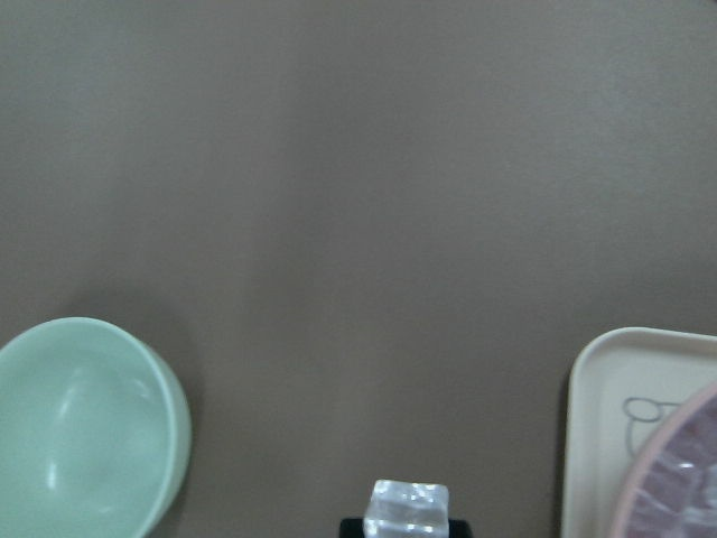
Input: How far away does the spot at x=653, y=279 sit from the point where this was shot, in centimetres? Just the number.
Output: 28.9
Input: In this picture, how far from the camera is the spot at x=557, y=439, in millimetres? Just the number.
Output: 277
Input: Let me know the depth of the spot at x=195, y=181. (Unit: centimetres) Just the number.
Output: 36.2
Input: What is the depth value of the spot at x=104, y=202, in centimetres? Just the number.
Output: 37.2
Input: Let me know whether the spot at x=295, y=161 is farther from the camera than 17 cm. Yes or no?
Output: Yes
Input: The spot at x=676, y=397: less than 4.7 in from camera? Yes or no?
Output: No
